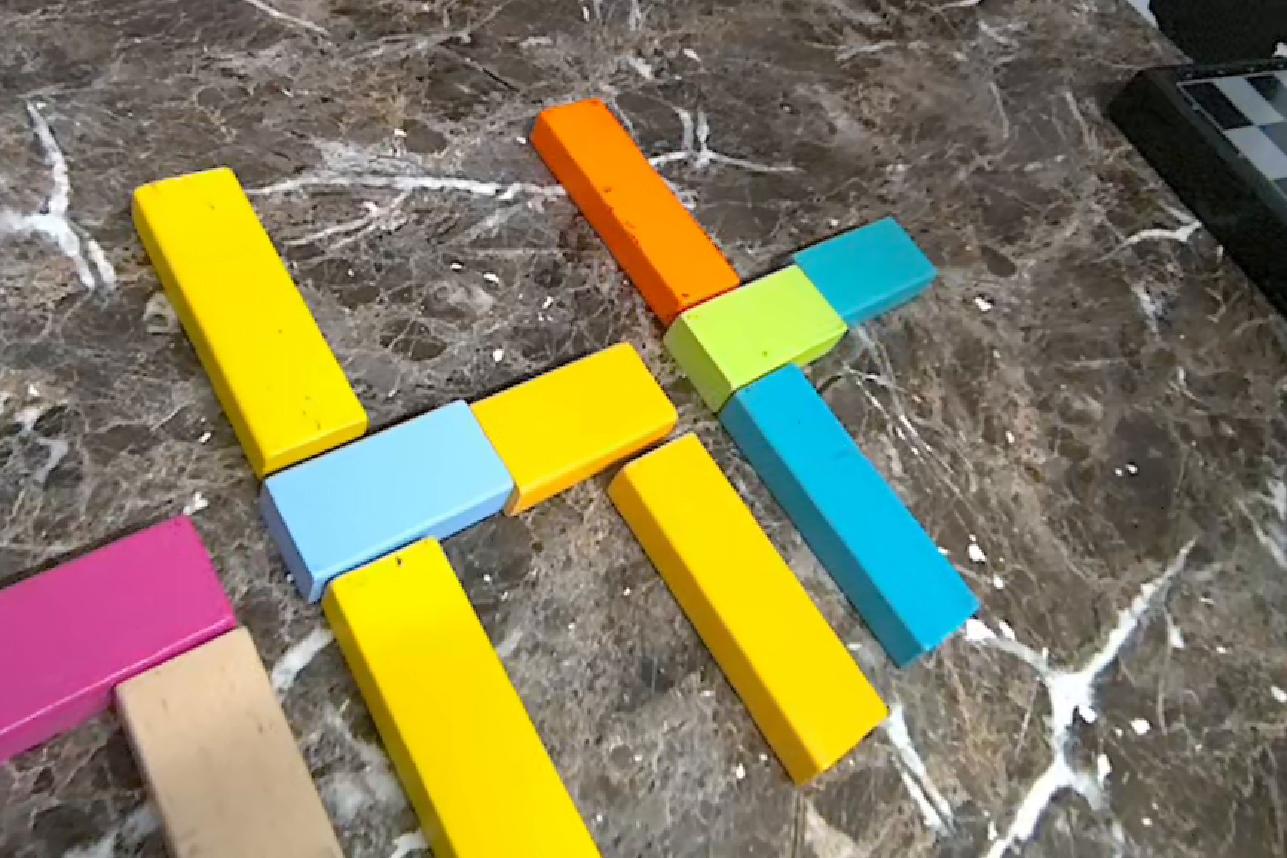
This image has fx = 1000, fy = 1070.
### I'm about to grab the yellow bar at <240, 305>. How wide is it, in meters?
approx. 0.031 m

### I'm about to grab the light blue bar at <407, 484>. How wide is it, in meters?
approx. 0.030 m

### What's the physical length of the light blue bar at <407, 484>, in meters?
approx. 0.062 m

